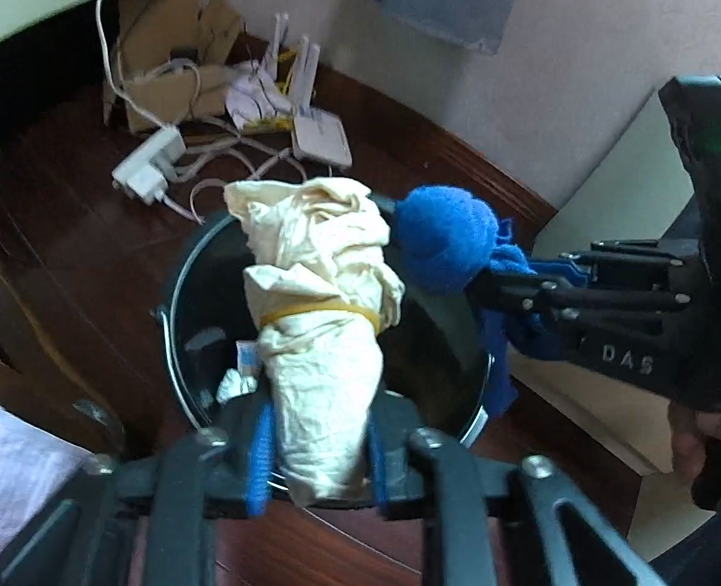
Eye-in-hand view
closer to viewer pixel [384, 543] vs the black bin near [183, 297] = the black bin near [183, 297]
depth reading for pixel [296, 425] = 8.9cm
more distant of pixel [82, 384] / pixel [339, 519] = pixel [339, 519]
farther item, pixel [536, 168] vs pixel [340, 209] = pixel [536, 168]
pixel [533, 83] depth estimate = 54.9cm
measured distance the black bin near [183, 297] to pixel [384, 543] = 38.4cm
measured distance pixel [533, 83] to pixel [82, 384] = 81.1cm
